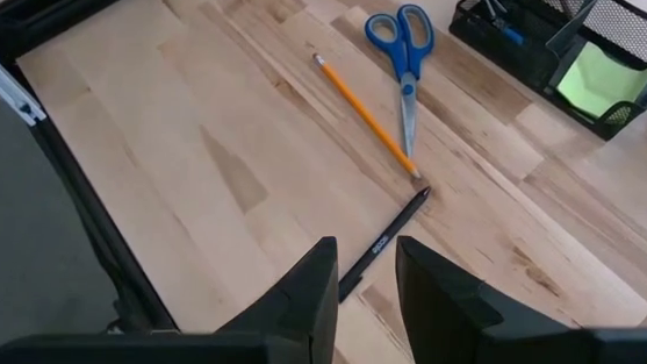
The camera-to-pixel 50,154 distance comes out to 410 mm.
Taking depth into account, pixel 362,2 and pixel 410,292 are 443 mm apart.
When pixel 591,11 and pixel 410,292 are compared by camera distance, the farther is pixel 591,11.
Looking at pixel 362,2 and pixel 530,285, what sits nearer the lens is pixel 530,285.
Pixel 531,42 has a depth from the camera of 359 mm.
